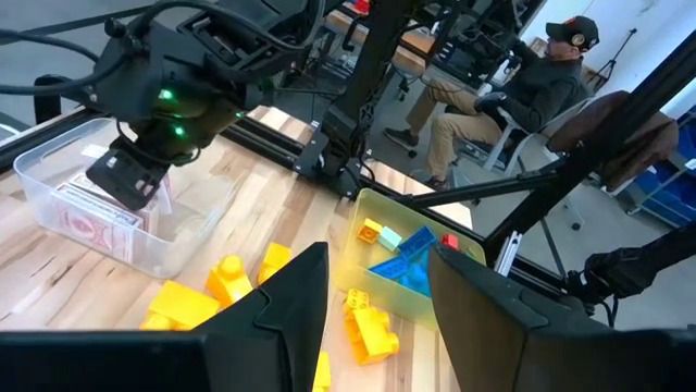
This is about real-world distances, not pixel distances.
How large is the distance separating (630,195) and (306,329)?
194.77 inches

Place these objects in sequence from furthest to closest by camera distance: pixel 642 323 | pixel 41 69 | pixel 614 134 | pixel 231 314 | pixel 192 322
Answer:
pixel 642 323
pixel 41 69
pixel 614 134
pixel 192 322
pixel 231 314

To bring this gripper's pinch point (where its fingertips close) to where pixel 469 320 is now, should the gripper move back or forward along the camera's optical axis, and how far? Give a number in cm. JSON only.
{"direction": "back", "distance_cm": 3.2}

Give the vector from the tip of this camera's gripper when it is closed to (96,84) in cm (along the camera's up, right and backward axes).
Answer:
(11.0, -21.0, -16.5)

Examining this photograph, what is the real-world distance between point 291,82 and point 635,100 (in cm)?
227.9

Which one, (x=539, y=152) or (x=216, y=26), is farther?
(x=539, y=152)

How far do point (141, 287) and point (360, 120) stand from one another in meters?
0.395

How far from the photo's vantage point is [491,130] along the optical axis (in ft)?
7.096

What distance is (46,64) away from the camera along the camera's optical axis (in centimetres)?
181.7

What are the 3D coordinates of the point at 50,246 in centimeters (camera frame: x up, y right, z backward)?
(-5.3, -33.9, -39.4)

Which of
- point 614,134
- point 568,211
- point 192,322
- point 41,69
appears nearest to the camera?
point 192,322

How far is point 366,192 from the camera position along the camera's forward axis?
63.0 cm

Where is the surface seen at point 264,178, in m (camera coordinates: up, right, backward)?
(0.038, -0.153, -0.633)

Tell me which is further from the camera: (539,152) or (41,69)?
(539,152)

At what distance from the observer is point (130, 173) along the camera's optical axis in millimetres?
331

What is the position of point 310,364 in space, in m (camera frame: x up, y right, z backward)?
(-0.038, -0.009, -0.080)

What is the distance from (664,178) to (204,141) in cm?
476.6

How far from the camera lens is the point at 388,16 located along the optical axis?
0.487 meters

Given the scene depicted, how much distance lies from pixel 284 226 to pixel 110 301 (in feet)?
0.841

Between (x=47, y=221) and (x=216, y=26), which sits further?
(x=47, y=221)

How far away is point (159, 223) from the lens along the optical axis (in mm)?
476

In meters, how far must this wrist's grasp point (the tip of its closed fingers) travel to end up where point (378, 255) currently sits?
0.514

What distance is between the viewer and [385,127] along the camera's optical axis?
297.1 cm

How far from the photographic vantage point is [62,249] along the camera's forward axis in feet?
1.299

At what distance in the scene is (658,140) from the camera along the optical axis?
2.597m

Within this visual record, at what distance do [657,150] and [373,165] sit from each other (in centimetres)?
289.3

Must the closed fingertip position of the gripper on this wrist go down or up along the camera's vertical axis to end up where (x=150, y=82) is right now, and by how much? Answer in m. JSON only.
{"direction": "up", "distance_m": 0.105}
